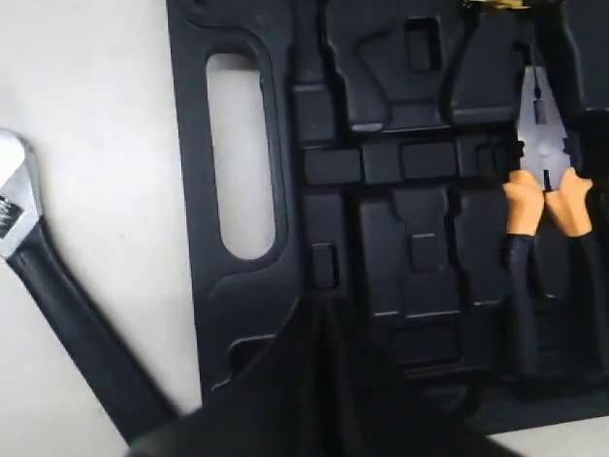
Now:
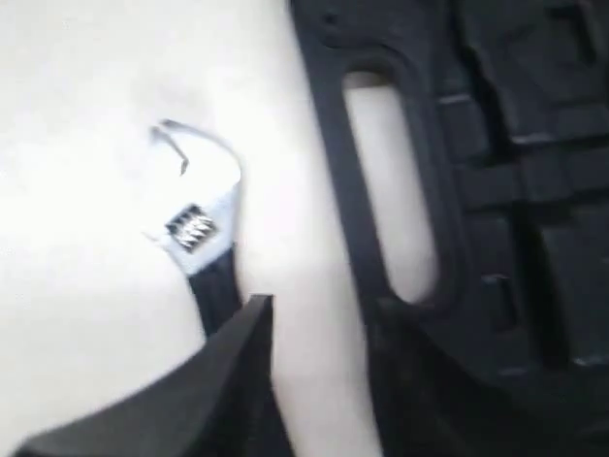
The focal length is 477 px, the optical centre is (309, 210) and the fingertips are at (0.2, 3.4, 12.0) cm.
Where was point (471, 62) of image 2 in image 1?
[328, 57]
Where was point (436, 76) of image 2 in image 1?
[294, 65]
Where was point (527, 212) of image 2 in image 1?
[353, 191]
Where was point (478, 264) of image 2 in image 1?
[310, 233]
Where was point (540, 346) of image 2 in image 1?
[349, 303]
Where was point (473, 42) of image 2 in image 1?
[330, 38]
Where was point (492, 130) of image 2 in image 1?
[338, 118]
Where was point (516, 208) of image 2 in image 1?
[347, 187]
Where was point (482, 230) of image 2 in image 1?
[317, 204]
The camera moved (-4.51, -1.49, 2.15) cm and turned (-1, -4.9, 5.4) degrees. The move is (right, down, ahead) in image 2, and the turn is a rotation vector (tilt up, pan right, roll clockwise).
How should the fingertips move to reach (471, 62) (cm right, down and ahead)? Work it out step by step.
Same point in image 1: (328, 57)
Lens distortion: small
Corrected for the turn = (328, 57) rotated by (1, 4.9, -5.4) degrees = (354, 44)
Shift in x = 354 - 471 = -117 px
Pixels from centre = 354 - 309 = 45 px
Depth = (focal length × move right - pixels from centre × move ahead) / shift = (477 × (-4.51) - 45 × 2.15) / (-117) = (-2151.27 - 96.75) / (-117) = -2248.02 / (-117) = 19.2 cm
Right of the camera = (x - centre x) × depth / focal length = (471 - 309) × 19.2 / 477 = 6.5 cm
Down from the camera = (y - centre y) × depth / focal length = (62 - 210) × 19.2 / 477 = -6.0 cm
Offset = (right, down, depth) - fingertips = (6.5, -6.0, 19.2) - (0.2, 3.4, 12.0) = (6.3, -9.4, 7.2) cm
Would closing now pinch that exact spot? no
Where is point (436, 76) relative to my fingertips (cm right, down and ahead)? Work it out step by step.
Same point in image 1: (294, 65)
Lens distortion: small
Corrected for the turn = (294, 65) rotated by (1, 4.9, -5.4) degrees = (321, 56)
Shift in x = 321 - 436 = -115 px
Pixels from centre = 321 - 309 = 12 px
Depth = (focal length × move right - pixels from centre × move ahead) / shift = (477 × (-4.51) - 12 × 2.15) / (-115) = (-2151.27 - 25.8) / (-115) = -2177.07 / (-115) = 18.9 cm
Right of the camera = (x - centre x) × depth / focal length = (436 - 309) × 18.9 / 477 = 5.0 cm
Down from the camera = (y - centre y) × depth / focal length = (76 - 210) × 18.9 / 477 = -5.3 cm
Offset = (right, down, depth) - fingertips = (5.0, -5.3, 18.9) - (0.2, 3.4, 12.0) = (4.8, -8.7, 6.9) cm
Would closing now pinch that exact spot? no
